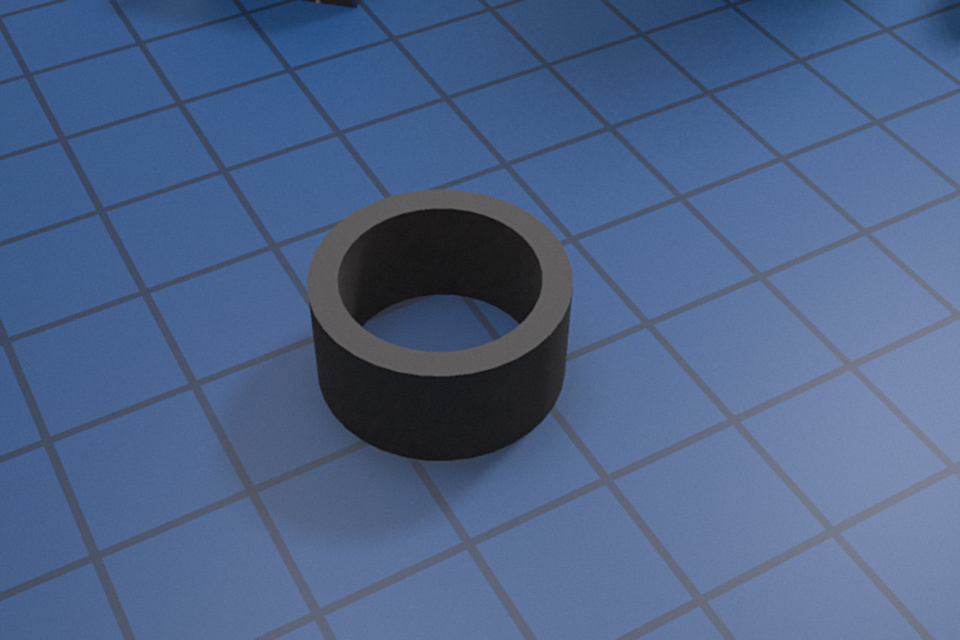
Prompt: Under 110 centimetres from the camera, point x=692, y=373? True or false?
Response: True.

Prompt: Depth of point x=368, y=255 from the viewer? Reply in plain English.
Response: Somewhere near 50.2 centimetres.

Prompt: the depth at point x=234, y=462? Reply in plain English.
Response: Somewhere near 47.5 centimetres.

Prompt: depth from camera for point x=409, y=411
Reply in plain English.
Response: I'd say 45.7 centimetres.

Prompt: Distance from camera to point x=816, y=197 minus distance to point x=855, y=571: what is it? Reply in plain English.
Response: Point x=816, y=197 is farther by 13.7 centimetres.

